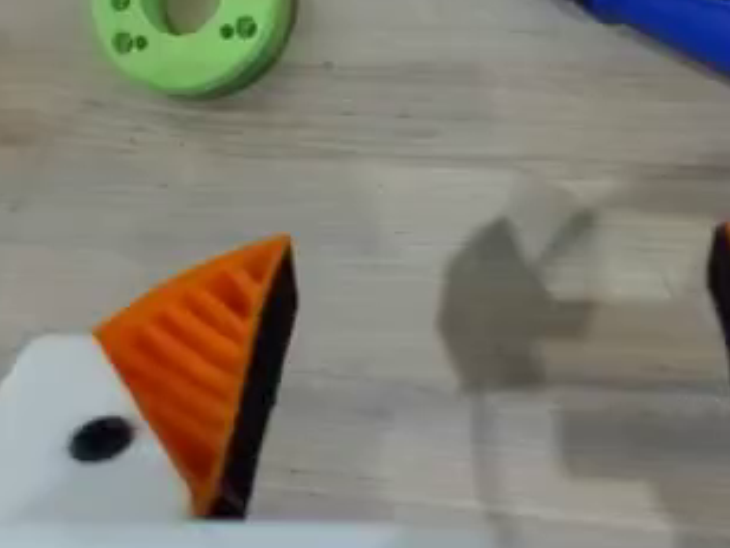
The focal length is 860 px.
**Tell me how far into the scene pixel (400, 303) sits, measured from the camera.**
0.381 meters

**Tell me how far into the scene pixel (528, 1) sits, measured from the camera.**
0.358 meters

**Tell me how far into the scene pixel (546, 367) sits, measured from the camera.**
0.364 meters

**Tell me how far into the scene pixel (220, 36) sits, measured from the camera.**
0.378 meters

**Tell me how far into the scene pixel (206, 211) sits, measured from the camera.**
0.404 meters

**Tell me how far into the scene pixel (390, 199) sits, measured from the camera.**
0.379 meters

